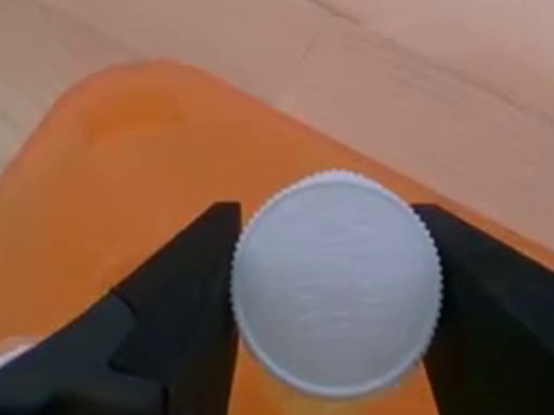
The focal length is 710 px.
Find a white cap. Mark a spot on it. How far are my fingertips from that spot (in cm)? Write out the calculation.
Where the fingertips would meet: at (324, 239), depth ≈ 10.9 cm
White cap: at (340, 268), depth ≈ 8.2 cm
Forward = object depth − fingertip depth = 8.2 − 10.9 = -2.7 cm
Right of the fingertips ≈ -0.1 cm
Down from the fingertips ≈ -0.1 cm
Distance = √(forward² + right² + down²) = √((-2.7)² + (-0.1)² + (-0.1)²) = 2.7 cm
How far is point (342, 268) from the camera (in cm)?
8.2
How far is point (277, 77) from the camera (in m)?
0.209
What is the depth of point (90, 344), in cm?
6.4
